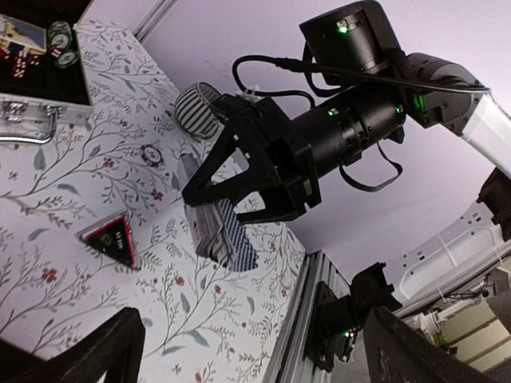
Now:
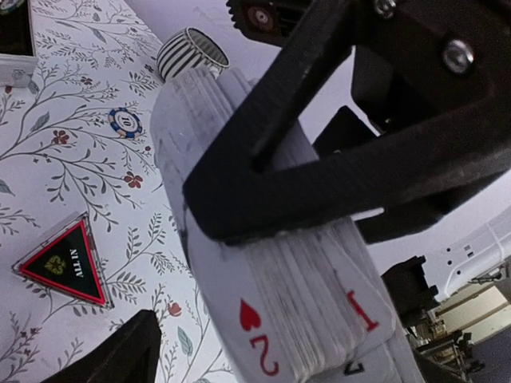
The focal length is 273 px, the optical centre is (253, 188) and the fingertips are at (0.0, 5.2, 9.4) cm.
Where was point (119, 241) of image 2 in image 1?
[146, 232]
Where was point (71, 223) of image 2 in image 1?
[117, 216]
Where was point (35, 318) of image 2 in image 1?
[90, 269]
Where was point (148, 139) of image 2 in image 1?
[167, 168]
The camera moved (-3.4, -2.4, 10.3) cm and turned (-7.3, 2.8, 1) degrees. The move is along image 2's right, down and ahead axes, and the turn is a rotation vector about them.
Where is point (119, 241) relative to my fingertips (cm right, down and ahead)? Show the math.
In image 1: (146, 232)
Lens distortion: large, but it mostly cancels out here
With the camera's turn undone = (146, 232) rotated by (7.3, -2.8, -1) degrees = (132, 199)
Shift in y = 199 − 241 = -42 px
Pixels from centre = 199 − 188 = 11 px
Depth = (focal length × move down − pixels from centre × move ahead) ÷ shift = (273 × (-2.4) − 11 × 10.3) ÷ (-42) = (-655.2 − 113.3) ÷ (-42) = -768.5 ÷ (-42) = 18.3 cm
Right of the camera ≈ -9.9 cm
Down from the camera ≈ 3.9 cm
Offset = (right, down, depth) − fingertips = (-9.9, 3.9, 18.3) − (0.0, 5.2, 9.4) = (-9.9, -1.3, 8.9) cm
Between the fingers? no
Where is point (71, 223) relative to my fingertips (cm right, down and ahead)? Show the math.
In image 1: (117, 216)
Lens distortion: large, but it mostly cancels out here
With the camera's turn undone = (117, 216) rotated by (7.3, -2.8, -1) degrees = (101, 184)
Shift in y = 184 − 223 = -39 px
Pixels from centre = 184 − 188 = -4 px
Depth = (focal length × move down − pixels from centre × move ahead) ÷ shift = (273 × (-2.4) − (-4) × 10.3) ÷ (-39) = (-655.2 − (-41.2)) ÷ (-39) = -614 ÷ (-39) = 15.7 cm
Right of the camera ≈ -12.4 cm
Down from the camera ≈ 2.4 cm
Offset = (right, down, depth) − fingertips = (-12.4, 2.4, 15.7) − (0.0, 5.2, 9.4) = (-12.4, -2.8, 6.3) cm
Between the fingers? no
